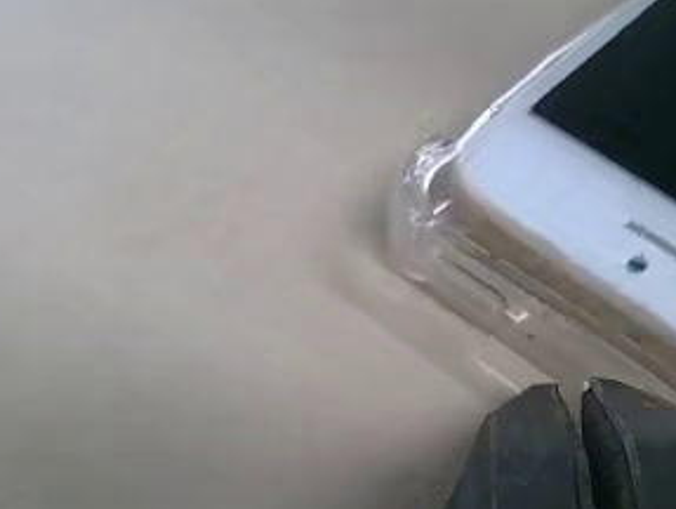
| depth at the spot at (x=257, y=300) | 11.4 centimeters. |
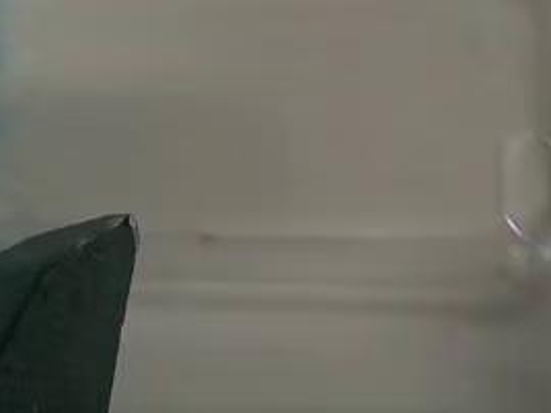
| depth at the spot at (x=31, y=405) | 7.0 centimeters. |
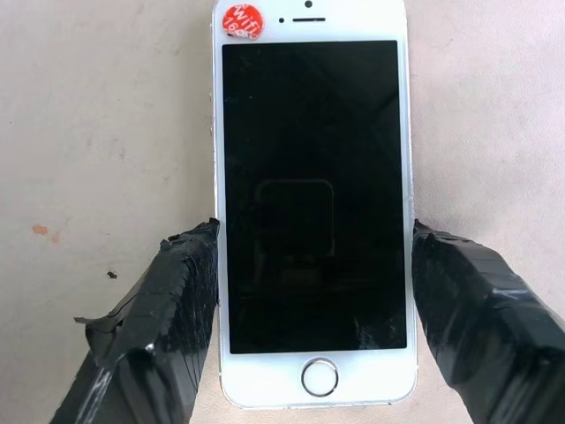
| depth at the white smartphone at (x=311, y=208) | 9.6 centimeters. |
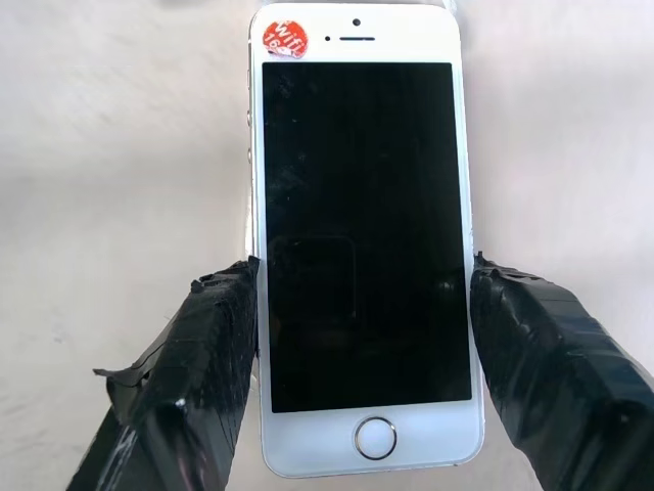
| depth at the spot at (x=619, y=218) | 11.9 centimeters. |
